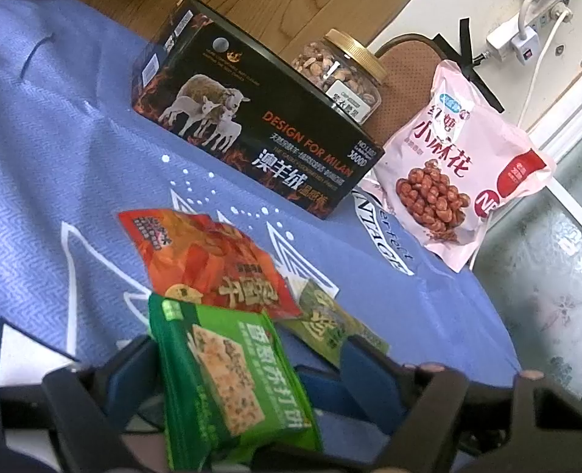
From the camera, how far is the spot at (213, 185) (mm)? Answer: Approximately 287 mm
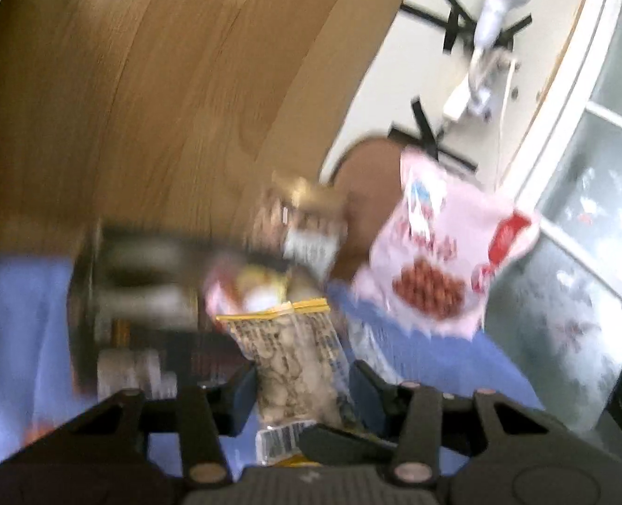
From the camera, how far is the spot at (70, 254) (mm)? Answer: Approximately 320 mm
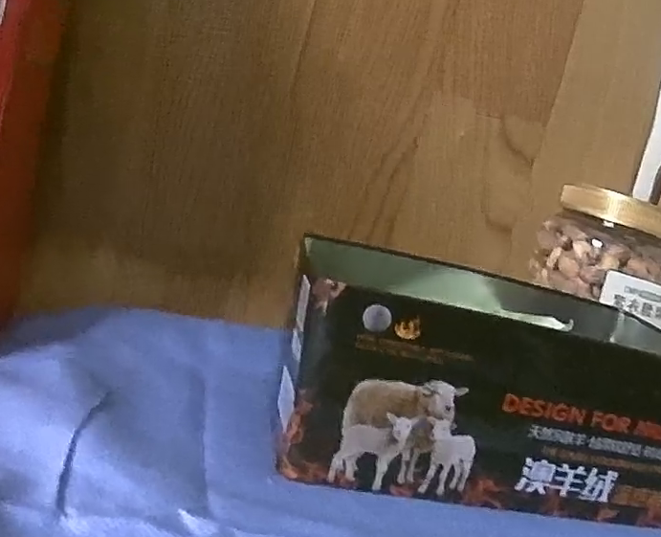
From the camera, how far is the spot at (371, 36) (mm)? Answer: Approximately 447 mm
